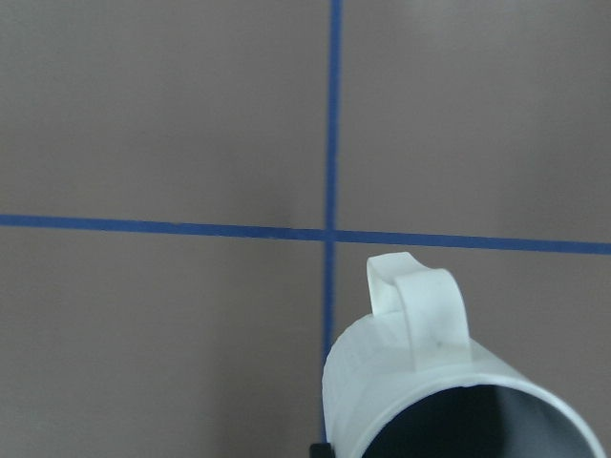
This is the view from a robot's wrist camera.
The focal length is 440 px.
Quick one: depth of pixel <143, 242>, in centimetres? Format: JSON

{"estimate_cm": 37.4}

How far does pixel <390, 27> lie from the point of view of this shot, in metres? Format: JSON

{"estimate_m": 0.376}

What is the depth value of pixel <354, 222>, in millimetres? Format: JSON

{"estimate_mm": 373}

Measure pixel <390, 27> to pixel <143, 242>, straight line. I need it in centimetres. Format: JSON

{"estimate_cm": 27.8}

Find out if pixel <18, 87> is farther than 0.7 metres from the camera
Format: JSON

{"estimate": false}

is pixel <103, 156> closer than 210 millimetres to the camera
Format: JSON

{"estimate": false}

